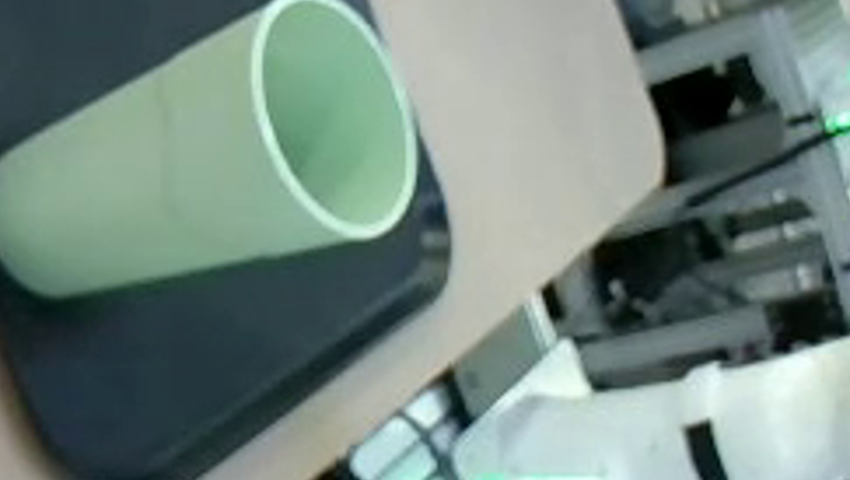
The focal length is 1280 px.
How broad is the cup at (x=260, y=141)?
7.2 cm
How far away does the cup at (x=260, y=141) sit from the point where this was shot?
39.4 cm
